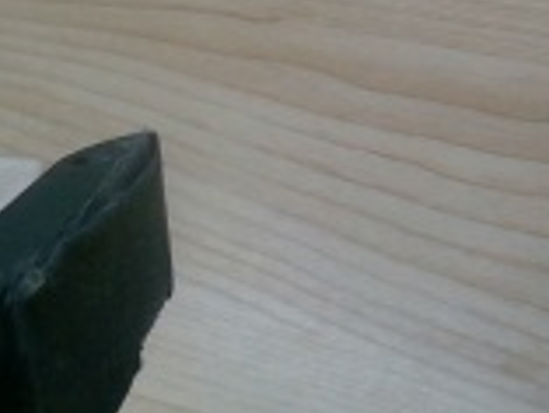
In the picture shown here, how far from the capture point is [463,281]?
0.16 meters

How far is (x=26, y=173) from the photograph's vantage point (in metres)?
0.21

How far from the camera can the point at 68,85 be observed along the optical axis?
0.24 meters

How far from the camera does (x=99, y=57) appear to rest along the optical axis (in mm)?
241

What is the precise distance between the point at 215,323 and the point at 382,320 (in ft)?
0.12

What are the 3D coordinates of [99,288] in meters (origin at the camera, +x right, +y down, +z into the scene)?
(-0.017, 0.008, 0.083)

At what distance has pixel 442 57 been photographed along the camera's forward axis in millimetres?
197

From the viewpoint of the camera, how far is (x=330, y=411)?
0.501 ft

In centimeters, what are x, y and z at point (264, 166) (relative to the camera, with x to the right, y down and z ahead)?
(-0.2, -1.0, 19.5)

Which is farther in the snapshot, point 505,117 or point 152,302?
point 505,117

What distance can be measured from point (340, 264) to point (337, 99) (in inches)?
1.99

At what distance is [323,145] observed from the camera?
0.19 metres

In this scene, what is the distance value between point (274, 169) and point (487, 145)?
5.3cm

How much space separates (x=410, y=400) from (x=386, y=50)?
3.87 inches

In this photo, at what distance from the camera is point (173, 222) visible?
0.19 meters

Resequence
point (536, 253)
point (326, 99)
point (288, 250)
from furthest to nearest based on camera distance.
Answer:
point (326, 99), point (288, 250), point (536, 253)

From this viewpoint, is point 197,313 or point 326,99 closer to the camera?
point 197,313

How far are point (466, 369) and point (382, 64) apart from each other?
0.09 meters

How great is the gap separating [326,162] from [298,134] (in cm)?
1.3

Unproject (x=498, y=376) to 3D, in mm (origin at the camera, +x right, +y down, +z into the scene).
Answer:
(43, 33, 145)

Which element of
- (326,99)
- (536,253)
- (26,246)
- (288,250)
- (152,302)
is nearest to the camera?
(26,246)

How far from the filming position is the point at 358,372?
6.12 inches

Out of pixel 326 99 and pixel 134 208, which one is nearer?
pixel 134 208
